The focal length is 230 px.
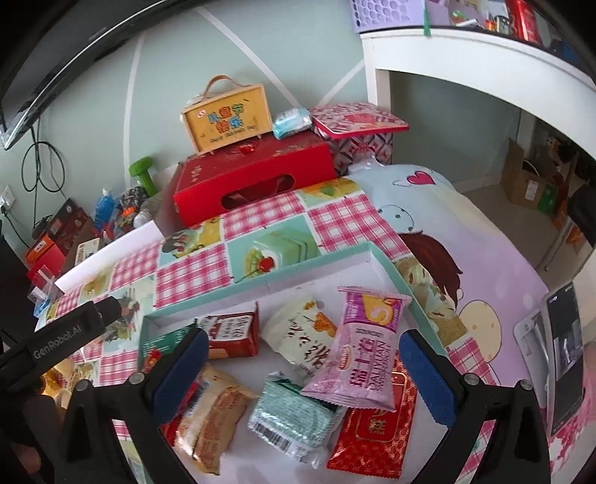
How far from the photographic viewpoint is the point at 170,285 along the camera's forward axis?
0.962 ft

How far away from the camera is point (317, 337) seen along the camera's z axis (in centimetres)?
19.2

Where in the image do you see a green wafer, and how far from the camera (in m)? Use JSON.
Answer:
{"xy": [294, 421], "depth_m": 0.139}

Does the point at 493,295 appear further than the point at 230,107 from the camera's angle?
No

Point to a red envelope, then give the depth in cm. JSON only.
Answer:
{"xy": [376, 436], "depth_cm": 13.4}

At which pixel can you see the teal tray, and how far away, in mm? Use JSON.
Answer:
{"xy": [387, 261], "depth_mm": 222}

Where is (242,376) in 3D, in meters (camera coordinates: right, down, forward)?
(-0.058, 0.110, 0.199)

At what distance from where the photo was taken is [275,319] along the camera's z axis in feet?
0.72

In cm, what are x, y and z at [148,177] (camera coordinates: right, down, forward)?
(-44.9, -24.9, 52.5)

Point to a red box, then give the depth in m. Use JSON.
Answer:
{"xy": [235, 335], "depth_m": 0.191}

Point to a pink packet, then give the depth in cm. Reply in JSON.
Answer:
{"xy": [358, 354], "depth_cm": 14.1}

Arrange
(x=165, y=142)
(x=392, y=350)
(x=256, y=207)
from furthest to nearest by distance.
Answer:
(x=165, y=142)
(x=256, y=207)
(x=392, y=350)

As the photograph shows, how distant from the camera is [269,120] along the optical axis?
1.571 ft

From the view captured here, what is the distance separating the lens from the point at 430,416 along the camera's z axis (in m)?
0.14

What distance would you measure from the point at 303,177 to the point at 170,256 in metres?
0.29

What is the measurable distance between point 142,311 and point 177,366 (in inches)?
10.91

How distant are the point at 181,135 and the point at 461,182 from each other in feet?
4.05

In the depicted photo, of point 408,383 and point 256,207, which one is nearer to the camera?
point 408,383

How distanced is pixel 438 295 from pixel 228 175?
15.97 inches

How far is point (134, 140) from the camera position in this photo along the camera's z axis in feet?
1.51

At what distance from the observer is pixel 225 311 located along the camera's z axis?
0.25 m

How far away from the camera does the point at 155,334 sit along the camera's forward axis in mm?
240
